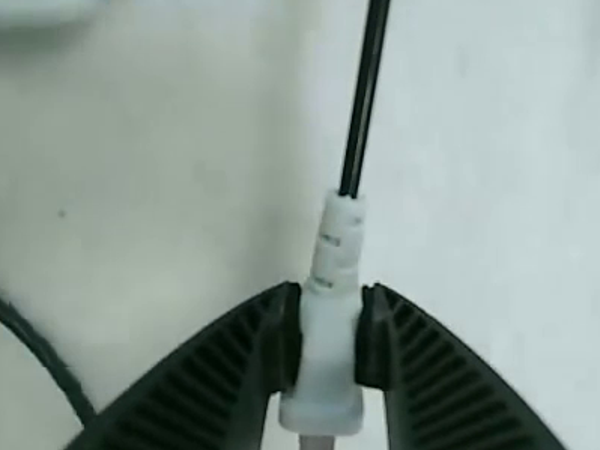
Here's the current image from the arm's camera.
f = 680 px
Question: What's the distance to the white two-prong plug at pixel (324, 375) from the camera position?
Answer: Approximately 129mm.

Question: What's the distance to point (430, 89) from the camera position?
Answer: Approximately 143mm.

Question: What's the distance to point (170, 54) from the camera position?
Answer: Approximately 138mm.

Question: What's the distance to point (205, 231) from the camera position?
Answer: Approximately 148mm.

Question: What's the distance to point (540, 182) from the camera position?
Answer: Approximately 148mm.

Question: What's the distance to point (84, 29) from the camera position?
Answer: Approximately 138mm.

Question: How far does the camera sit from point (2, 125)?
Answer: Approximately 144mm.

